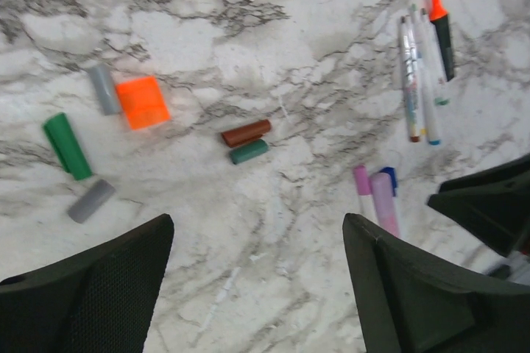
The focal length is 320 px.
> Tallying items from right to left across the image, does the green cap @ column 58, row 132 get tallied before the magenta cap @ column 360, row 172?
no
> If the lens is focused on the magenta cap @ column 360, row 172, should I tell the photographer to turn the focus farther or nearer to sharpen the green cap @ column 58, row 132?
nearer
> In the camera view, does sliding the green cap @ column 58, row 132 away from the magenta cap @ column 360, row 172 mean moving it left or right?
left
